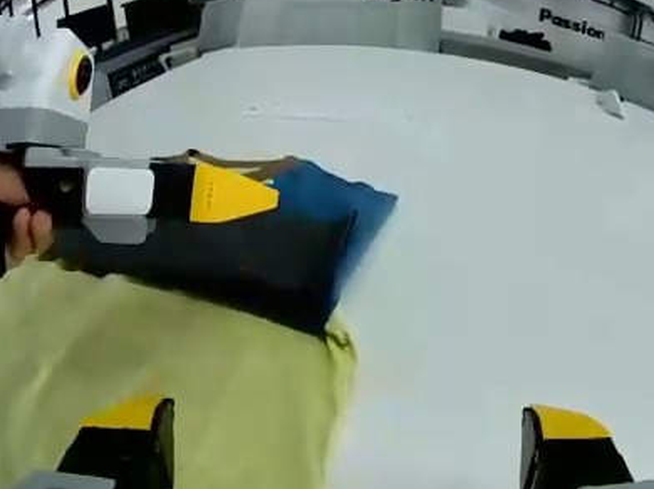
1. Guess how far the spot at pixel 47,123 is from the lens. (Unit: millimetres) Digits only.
124
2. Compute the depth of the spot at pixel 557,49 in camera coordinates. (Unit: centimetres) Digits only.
185.4
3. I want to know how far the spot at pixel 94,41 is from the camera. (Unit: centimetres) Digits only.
205.7
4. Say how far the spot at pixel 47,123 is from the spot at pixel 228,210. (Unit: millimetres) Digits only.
106
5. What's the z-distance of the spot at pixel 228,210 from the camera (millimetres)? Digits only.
157
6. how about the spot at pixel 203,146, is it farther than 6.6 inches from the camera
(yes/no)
Yes.
